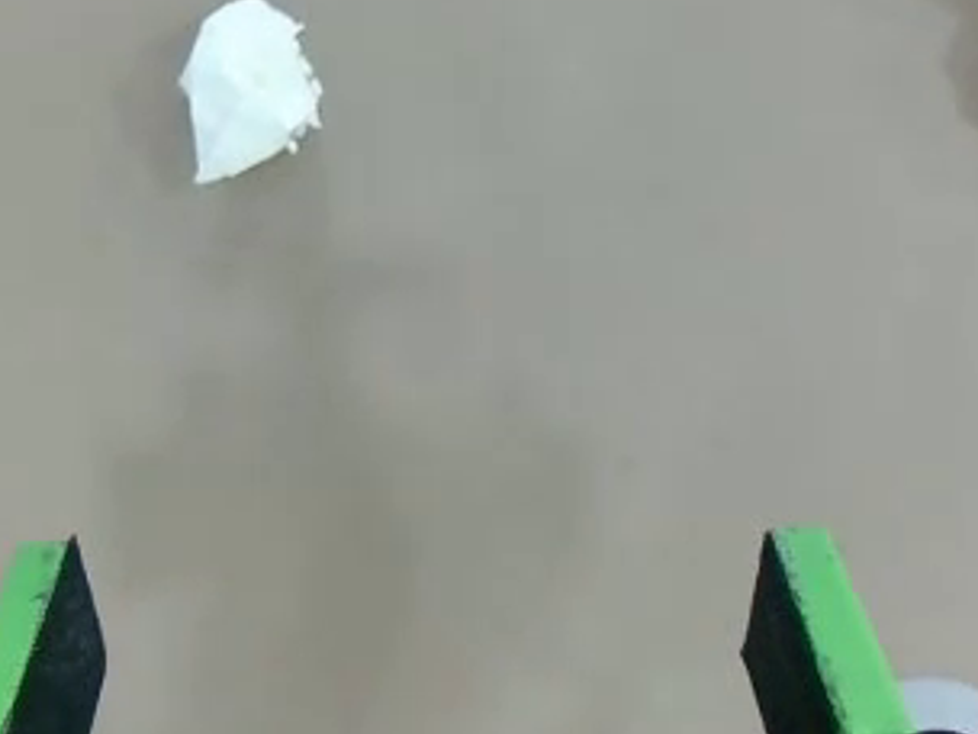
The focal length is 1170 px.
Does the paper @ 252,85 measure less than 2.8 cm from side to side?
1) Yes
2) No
2
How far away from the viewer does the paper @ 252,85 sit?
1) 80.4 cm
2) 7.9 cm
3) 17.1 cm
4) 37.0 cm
4
